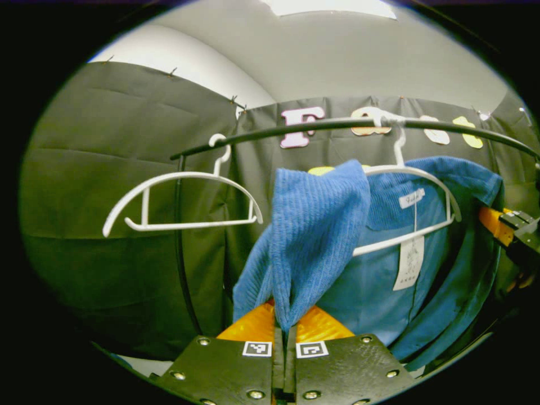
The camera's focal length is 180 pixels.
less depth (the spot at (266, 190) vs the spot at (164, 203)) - the spot at (164, 203)
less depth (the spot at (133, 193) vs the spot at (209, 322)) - the spot at (133, 193)
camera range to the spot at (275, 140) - 1037 millimetres
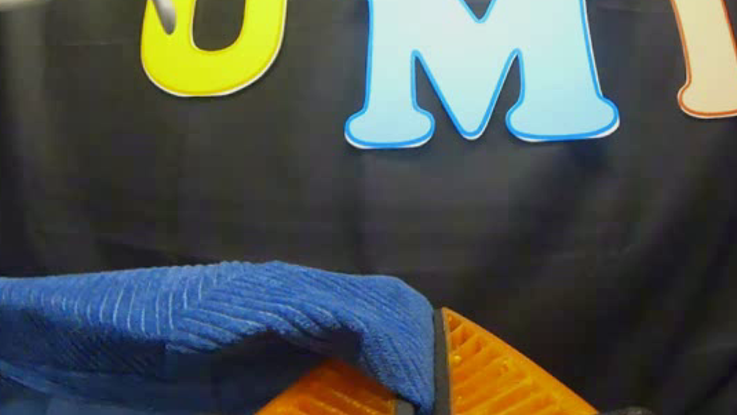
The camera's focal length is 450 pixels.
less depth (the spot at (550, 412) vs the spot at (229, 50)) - the spot at (550, 412)
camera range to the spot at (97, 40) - 631 millimetres
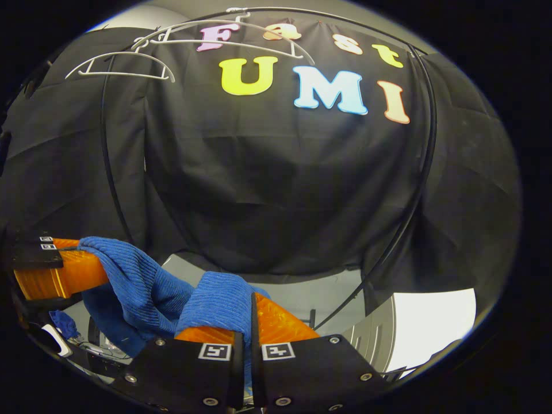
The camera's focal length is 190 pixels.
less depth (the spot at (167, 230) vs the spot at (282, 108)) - the spot at (282, 108)
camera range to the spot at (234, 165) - 864 millimetres
